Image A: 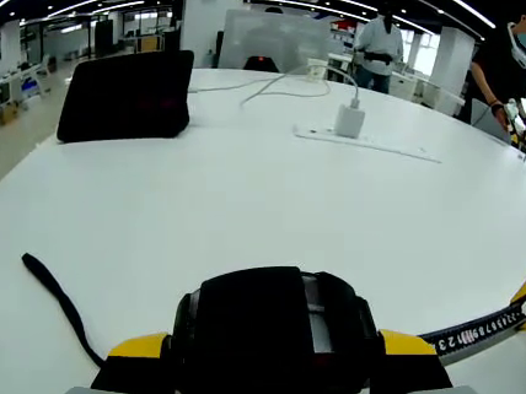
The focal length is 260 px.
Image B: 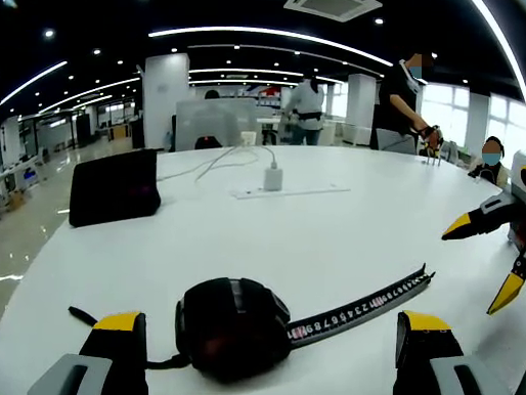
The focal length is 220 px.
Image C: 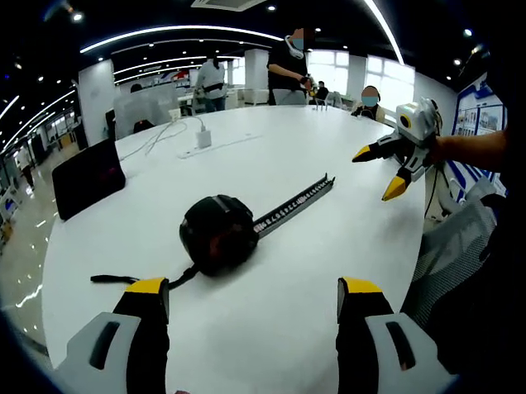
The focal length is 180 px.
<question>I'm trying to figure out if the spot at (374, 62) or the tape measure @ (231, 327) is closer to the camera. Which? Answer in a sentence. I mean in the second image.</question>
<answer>Of the spot at (374, 62) and the tape measure @ (231, 327), the lower depth value goes to the tape measure @ (231, 327).</answer>
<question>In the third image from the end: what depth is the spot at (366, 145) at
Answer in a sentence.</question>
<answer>The spot at (366, 145) sits 42.5 centimetres from the camera.</answer>
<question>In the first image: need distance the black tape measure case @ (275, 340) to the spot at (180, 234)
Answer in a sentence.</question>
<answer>From the black tape measure case @ (275, 340) to the spot at (180, 234) it is 17.1 centimetres.</answer>
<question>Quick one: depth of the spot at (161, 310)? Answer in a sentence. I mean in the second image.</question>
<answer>The spot at (161, 310) sits 21.0 centimetres from the camera.</answer>
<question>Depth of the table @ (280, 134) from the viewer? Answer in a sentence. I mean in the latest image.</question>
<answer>Along the camera's viewing axis, the table @ (280, 134) is 66.0 centimetres out.</answer>
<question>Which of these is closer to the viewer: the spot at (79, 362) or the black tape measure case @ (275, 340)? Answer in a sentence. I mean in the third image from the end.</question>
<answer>Between the spot at (79, 362) and the black tape measure case @ (275, 340), the one that comes first in depth is the black tape measure case @ (275, 340).</answer>
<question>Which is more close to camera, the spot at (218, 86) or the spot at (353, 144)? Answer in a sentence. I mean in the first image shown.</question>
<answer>Depth-wise, of the spot at (218, 86) and the spot at (353, 144), the nearer is the spot at (353, 144).</answer>
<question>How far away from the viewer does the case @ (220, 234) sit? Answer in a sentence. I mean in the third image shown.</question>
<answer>The scene depth at the case @ (220, 234) is 16.7 centimetres.</answer>
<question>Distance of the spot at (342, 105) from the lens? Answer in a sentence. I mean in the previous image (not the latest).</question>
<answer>Measured from the camera, the spot at (342, 105) is 550.3 centimetres away.</answer>
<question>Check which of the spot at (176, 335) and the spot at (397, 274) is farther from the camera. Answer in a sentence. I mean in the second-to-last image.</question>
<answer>Out of the spot at (176, 335) and the spot at (397, 274), the one further from the camera is the spot at (397, 274).</answer>
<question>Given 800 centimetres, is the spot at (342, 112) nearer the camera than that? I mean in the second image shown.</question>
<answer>Yes</answer>
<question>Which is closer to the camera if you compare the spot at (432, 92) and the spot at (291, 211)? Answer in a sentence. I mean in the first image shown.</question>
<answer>Out of the spot at (432, 92) and the spot at (291, 211), closest to the camera is the spot at (291, 211).</answer>
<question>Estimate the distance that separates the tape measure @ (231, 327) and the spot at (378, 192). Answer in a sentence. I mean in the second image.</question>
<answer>The estimated distance from the spot at (378, 192) to the tape measure @ (231, 327) is 56.9 centimetres.</answer>
